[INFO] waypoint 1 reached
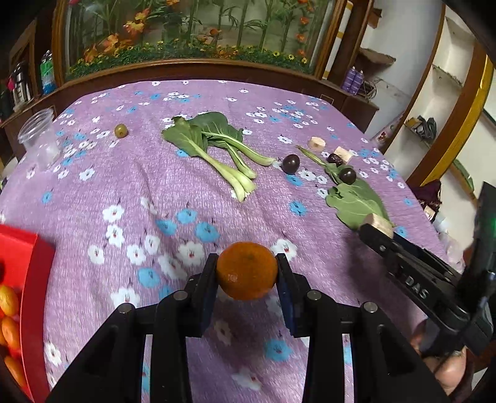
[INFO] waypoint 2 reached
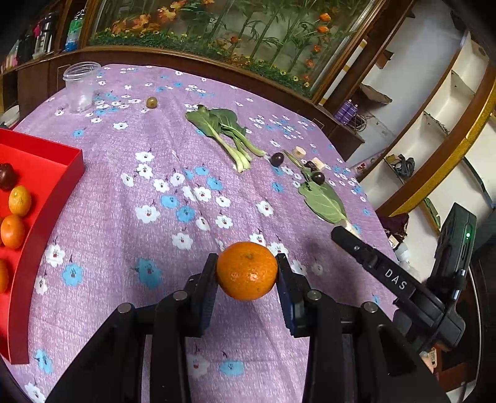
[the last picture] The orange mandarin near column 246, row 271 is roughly 3.4 cm across.
